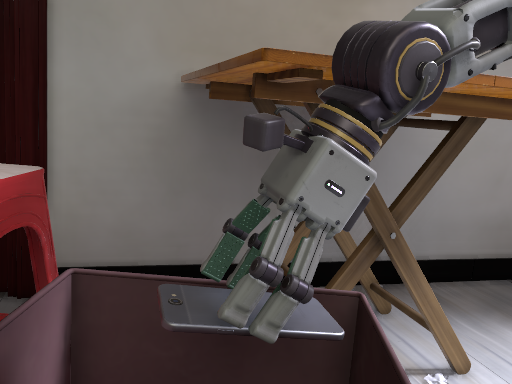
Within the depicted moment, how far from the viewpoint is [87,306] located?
545mm

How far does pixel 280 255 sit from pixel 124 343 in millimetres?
295

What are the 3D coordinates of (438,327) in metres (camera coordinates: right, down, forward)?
(0.427, 0.317, 1.096)

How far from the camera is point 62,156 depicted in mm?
1357

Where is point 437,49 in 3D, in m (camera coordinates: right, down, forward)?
(0.140, -0.110, 0.361)

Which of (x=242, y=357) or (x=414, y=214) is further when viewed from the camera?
(x=414, y=214)

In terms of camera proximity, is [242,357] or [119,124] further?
[119,124]

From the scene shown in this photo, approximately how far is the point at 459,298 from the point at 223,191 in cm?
91.9

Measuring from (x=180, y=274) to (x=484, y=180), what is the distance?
119.6cm

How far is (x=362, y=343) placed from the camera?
1.647 ft

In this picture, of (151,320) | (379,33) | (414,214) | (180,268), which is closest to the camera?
(379,33)

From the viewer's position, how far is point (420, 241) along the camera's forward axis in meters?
1.76

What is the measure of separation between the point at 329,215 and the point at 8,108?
121.8 centimetres

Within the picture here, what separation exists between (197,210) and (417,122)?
712 mm

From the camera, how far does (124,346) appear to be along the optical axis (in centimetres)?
55.2

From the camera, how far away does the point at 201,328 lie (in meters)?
0.36

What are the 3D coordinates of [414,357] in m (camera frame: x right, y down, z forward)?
(0.411, 0.429, 1.212)

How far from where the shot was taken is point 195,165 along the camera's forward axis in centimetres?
147.1

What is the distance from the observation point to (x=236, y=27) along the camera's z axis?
1.43 metres

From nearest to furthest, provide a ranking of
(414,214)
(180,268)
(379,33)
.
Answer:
1. (379,33)
2. (180,268)
3. (414,214)

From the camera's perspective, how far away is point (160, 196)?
1458 mm

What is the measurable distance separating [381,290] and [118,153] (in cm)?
88.0
